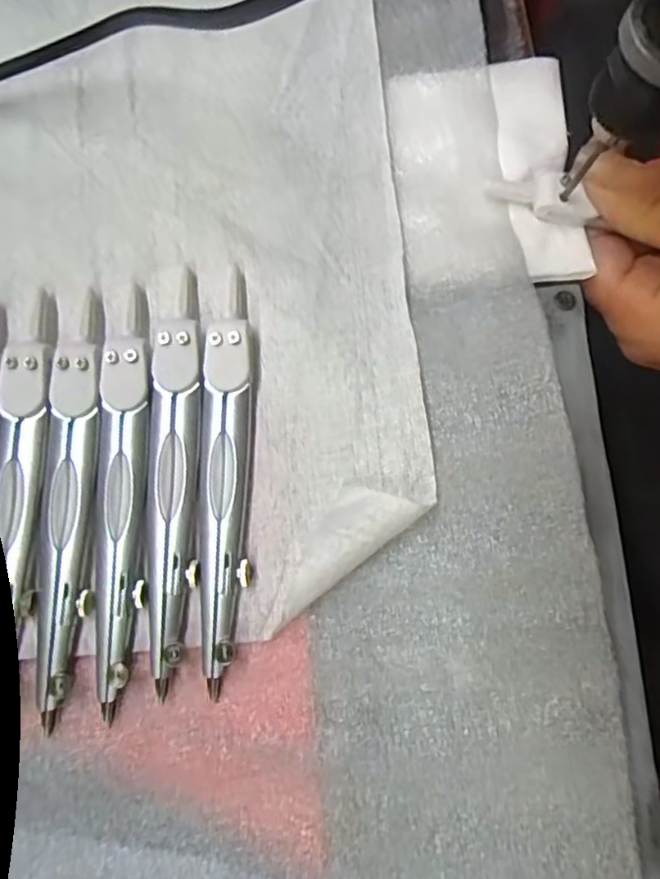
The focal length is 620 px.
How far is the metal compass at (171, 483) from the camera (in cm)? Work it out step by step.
Endpoints: (179, 281), (166, 695)
True size ≈ 12.6 cm
Size in pixels = √((179 − 166)² + (695 − 281)²) = 414 px
Distance from the camera = focal length × true size ÷ size in pixels = 620 × 12.6 ÷ 414 = 18.9 cm
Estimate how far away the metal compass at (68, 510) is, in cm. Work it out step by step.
Endpoints: (83, 295), (49, 734)
True size ≈ 13.2 cm
Size in pixels = √((83 − 49)² + (734 − 295)²) = 440 px
Distance from the camera = focal length × true size ÷ size in pixels = 620 × 13.2 ÷ 440 = 18.6 cm
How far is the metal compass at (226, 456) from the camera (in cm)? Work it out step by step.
Endpoints: (232, 280), (221, 687)
True size ≈ 12.4 cm
Size in pixels = √((232 − 221)² + (687 − 280)²) = 407 px
Distance from the camera = focal length × true size ÷ size in pixels = 620 × 12.4 ÷ 407 = 18.9 cm
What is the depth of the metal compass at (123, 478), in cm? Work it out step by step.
Endpoints: (128, 290), (112, 720)
True size ≈ 12.9 cm
Size in pixels = √((128 − 112)² + (720 − 290)²) = 430 px
Distance from the camera = focal length × true size ÷ size in pixels = 620 × 12.9 ÷ 430 = 18.6 cm
